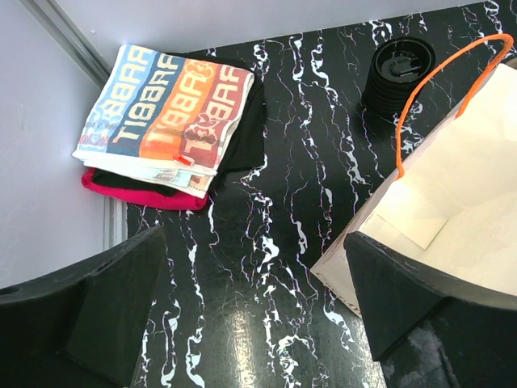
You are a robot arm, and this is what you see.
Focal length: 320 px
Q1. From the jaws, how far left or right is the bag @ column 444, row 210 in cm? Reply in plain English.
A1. Roughly 27.7 cm to the right.

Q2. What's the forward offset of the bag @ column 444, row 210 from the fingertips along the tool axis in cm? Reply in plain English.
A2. Around 20.8 cm forward.

